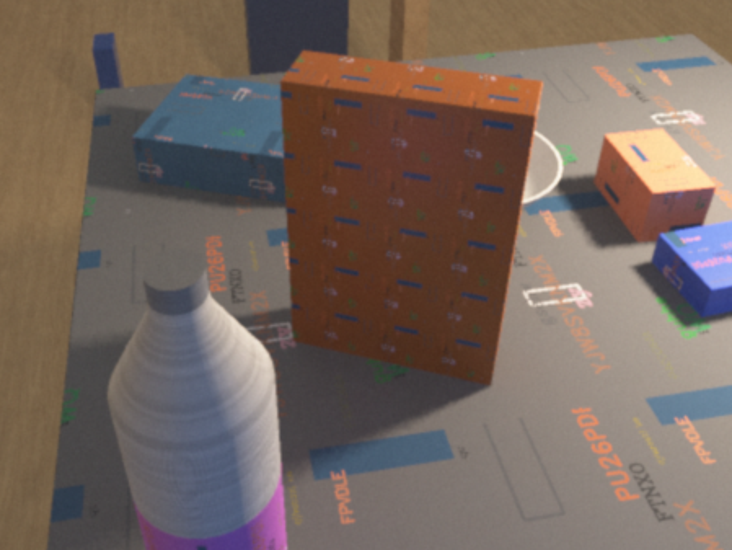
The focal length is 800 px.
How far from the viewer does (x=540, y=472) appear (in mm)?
674

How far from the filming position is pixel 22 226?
2.288 m

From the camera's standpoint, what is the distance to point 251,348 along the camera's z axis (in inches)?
16.57

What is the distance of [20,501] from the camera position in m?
1.627

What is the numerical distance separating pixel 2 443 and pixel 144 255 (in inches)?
43.05

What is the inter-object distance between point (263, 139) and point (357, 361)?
31.0cm

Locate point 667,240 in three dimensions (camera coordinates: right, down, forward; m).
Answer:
(0.307, -0.036, 0.841)

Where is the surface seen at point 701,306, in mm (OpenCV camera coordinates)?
(324, 28, 807)

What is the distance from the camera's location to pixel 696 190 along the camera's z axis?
0.861m

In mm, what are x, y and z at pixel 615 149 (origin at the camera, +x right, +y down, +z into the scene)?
(280, -143, 916)

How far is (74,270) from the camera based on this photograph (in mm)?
2151

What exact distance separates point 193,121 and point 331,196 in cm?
37.4

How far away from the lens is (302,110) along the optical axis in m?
0.600

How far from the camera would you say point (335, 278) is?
2.311 feet

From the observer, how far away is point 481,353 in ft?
2.348
